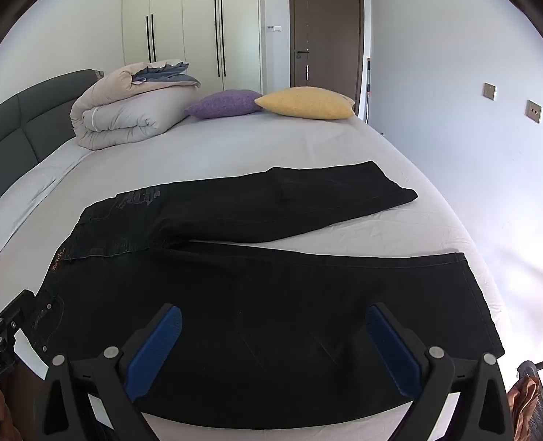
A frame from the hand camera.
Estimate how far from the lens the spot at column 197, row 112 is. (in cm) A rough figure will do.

Depth: 105 centimeters.

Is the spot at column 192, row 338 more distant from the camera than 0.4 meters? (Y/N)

N

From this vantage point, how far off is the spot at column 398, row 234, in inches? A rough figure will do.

Looks like 14 inches.

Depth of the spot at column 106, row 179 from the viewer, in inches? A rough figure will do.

The depth is 24 inches.

